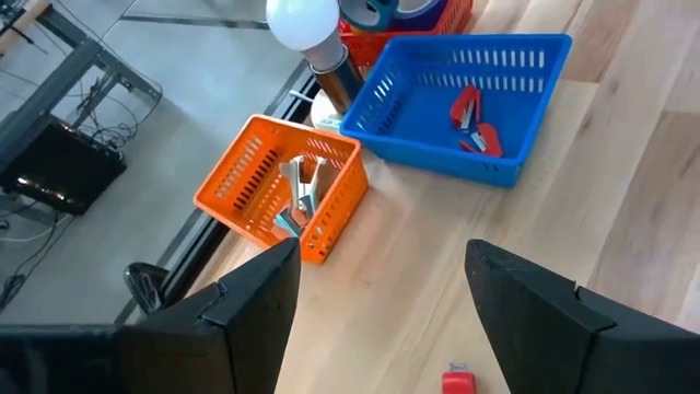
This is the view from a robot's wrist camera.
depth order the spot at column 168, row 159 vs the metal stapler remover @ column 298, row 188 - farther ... the spot at column 168, row 159
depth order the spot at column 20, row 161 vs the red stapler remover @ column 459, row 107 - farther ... the spot at column 20, row 161
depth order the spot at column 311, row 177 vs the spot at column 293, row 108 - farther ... the spot at column 293, row 108
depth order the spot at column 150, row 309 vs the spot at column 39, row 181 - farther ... the spot at column 39, row 181
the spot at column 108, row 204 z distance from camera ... 231.5 centimeters
